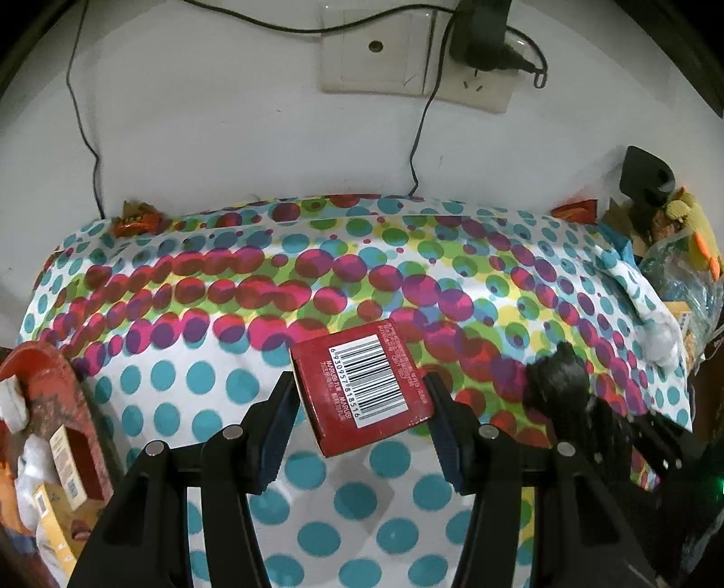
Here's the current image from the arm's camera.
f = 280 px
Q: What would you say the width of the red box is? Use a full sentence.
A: To fit around the red box, the fingers should spread 4.5 centimetres.
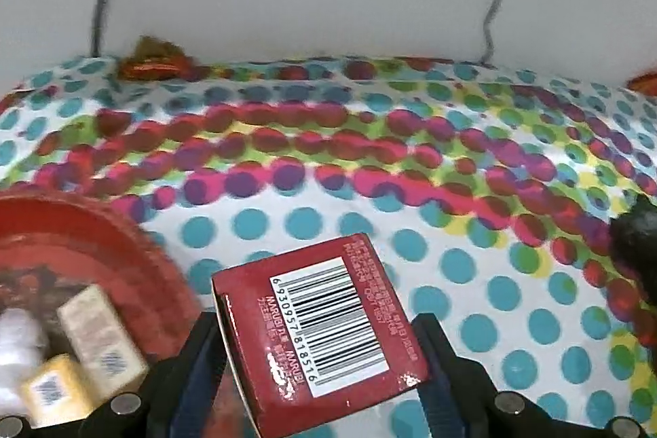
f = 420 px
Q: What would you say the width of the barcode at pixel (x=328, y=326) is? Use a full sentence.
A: To fit around the barcode at pixel (x=328, y=326), the fingers should spread 2.0 centimetres.
